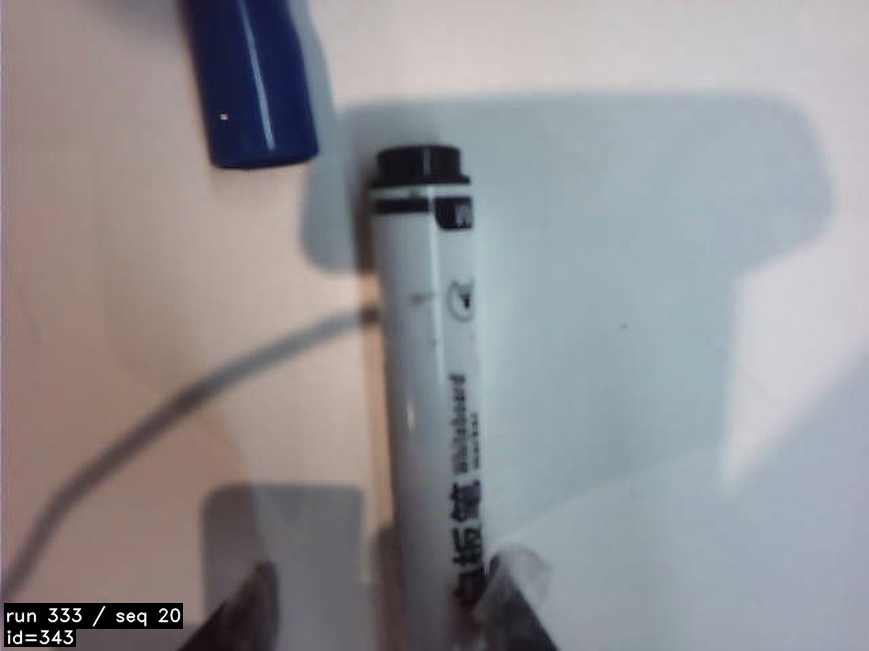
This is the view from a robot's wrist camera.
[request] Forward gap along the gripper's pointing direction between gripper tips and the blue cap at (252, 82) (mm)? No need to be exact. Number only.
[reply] 32
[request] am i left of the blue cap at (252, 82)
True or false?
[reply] False.
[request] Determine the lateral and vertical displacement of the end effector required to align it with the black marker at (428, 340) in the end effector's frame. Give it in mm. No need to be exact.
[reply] right by 6 and up by 31
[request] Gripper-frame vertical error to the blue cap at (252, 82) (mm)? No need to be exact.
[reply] up by 65
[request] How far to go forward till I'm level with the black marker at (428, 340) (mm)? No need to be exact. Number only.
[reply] 16
